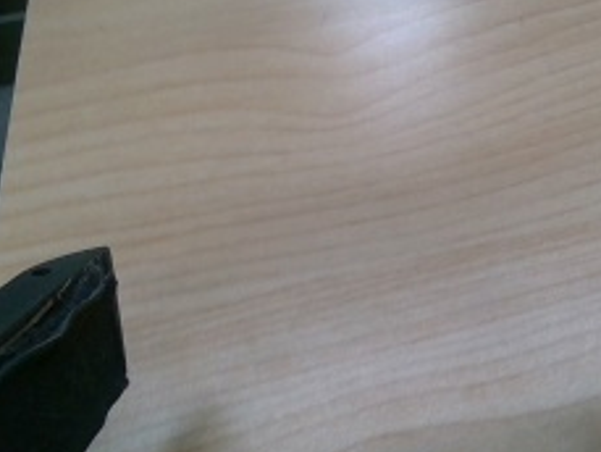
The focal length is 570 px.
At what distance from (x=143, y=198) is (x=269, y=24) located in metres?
0.07

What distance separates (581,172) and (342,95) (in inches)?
2.72

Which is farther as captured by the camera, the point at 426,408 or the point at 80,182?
the point at 80,182

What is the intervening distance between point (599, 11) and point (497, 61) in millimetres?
42

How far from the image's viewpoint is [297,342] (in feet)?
0.41

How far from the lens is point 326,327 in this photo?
0.412ft

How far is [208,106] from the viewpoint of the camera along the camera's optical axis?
0.561 ft

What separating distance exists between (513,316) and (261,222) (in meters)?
0.07

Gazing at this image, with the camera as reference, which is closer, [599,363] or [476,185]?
[599,363]

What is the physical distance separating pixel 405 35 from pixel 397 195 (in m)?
0.06

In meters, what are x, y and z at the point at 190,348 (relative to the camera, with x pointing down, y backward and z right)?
(0.027, -0.126, -0.024)

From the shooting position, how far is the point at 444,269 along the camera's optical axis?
0.431ft

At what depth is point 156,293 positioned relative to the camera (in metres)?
0.14

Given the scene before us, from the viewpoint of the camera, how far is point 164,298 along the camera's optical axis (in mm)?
135

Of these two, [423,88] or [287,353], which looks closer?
[287,353]

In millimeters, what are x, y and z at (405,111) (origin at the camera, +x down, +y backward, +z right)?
(-32, -161, 30)

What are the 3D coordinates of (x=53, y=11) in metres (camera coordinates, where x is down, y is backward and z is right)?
(-0.073, -0.207, -0.084)

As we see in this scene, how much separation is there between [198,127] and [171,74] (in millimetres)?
25

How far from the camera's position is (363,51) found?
0.583 feet

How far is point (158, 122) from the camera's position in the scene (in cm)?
16.9

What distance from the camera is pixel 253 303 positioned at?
131 mm
